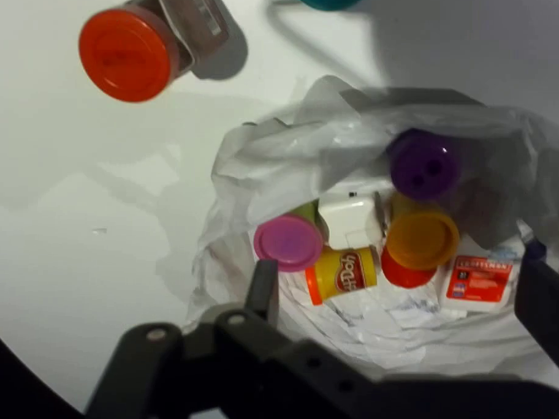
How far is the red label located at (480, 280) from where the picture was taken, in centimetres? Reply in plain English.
Somewhere near 34.7cm.
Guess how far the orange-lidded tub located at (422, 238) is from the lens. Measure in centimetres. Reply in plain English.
Estimated at 31.6cm.
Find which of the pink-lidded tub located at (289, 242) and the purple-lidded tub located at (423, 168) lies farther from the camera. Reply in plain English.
The pink-lidded tub, I'd say.
